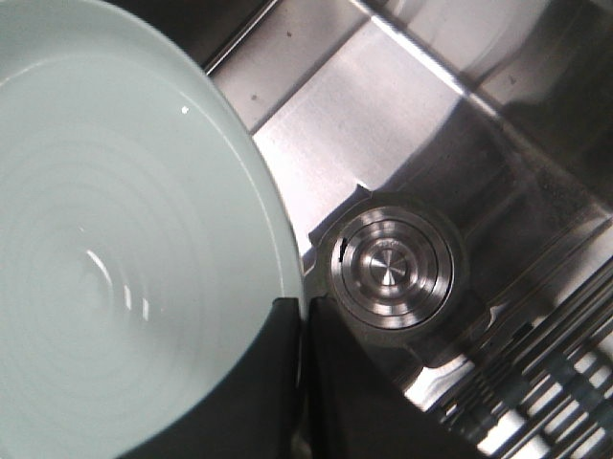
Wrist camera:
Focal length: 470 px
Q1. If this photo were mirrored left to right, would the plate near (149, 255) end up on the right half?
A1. Yes

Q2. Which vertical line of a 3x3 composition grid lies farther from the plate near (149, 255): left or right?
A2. Right

